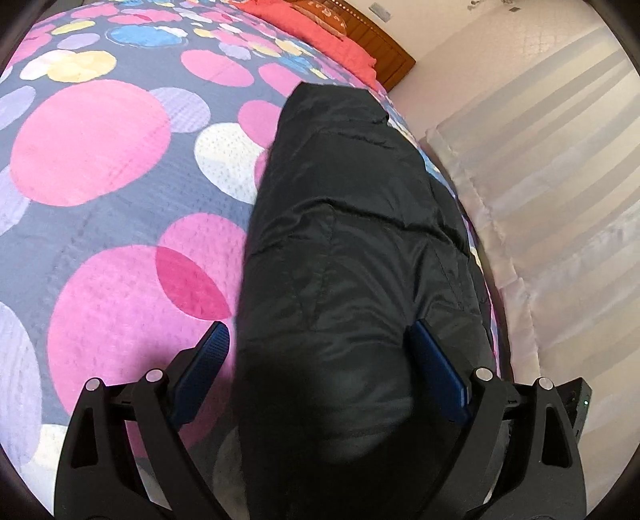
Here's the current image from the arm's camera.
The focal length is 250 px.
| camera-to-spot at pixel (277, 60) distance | 441 millimetres |
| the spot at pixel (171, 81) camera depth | 198 millimetres |
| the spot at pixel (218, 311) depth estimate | 151 millimetres |
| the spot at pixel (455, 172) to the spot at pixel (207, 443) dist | 1048 millimetres |
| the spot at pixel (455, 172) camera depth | 829 millimetres |
